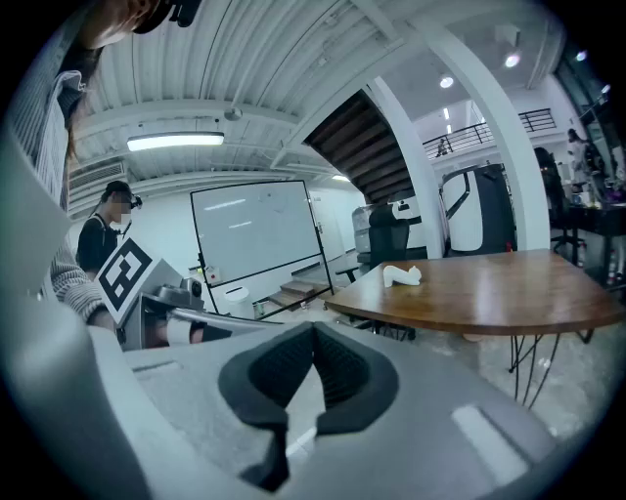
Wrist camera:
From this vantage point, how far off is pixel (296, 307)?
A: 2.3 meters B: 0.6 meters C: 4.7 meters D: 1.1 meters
A
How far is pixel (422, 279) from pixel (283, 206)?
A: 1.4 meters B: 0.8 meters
A
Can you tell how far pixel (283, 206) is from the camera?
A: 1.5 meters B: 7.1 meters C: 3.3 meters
A
